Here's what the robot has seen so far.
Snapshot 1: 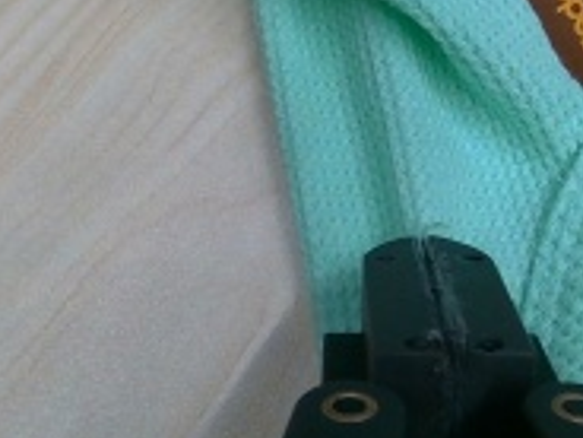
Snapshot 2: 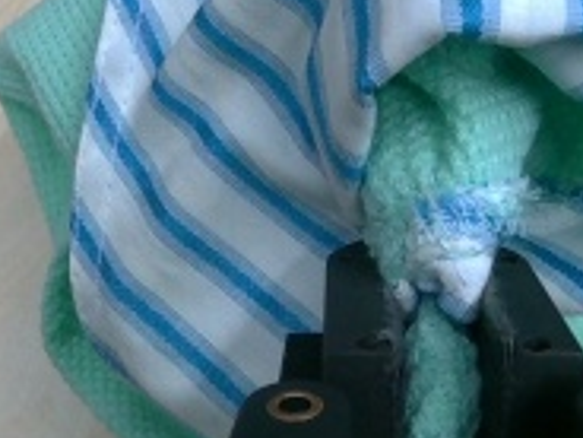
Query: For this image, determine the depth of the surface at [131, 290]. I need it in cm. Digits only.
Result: 10.2
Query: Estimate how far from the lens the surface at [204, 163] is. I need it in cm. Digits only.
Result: 10.2
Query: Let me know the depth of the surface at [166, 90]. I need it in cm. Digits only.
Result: 10.2
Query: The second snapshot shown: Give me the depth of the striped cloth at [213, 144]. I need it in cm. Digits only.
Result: 10.1
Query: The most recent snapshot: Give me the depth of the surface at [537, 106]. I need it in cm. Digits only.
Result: 9.0
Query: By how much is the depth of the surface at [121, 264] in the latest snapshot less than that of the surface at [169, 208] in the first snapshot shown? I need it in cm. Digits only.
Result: 2.2
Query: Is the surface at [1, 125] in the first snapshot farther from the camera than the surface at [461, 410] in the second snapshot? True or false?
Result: true
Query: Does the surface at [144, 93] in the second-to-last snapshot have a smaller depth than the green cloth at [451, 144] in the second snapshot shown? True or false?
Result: false
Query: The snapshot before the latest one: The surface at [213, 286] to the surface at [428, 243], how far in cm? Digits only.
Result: 4.0
